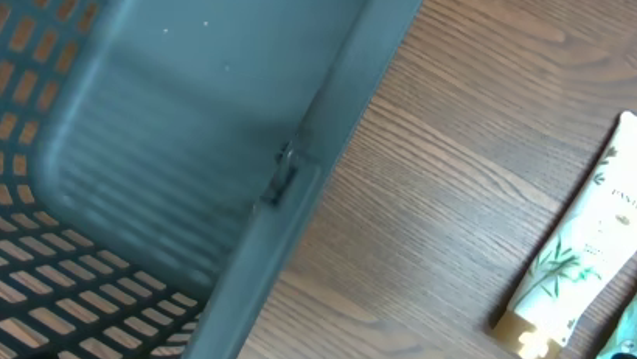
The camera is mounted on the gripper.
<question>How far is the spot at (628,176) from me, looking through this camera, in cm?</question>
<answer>about 38.2 cm</answer>
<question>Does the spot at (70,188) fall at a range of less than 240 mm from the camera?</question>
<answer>no</answer>
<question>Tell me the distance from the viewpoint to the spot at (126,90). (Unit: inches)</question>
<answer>about 17.3 in</answer>
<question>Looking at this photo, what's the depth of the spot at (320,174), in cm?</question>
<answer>about 15.8 cm</answer>
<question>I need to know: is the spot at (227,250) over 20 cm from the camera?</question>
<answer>yes</answer>
